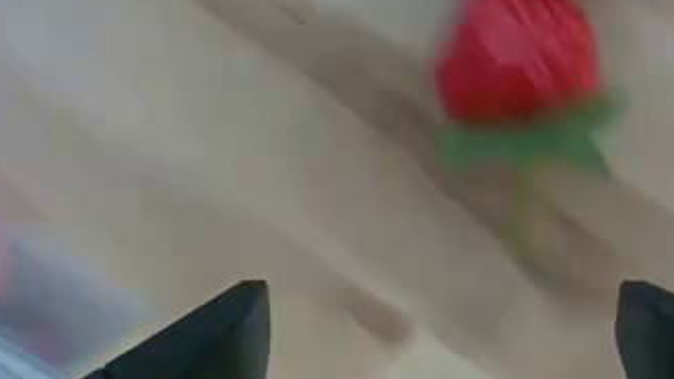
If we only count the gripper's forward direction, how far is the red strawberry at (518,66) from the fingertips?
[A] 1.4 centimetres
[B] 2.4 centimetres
[B] 2.4 centimetres
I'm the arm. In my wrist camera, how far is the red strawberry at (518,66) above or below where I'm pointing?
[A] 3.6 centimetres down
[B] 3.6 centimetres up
[B] 3.6 centimetres up
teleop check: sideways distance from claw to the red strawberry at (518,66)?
1.1 centimetres to the right
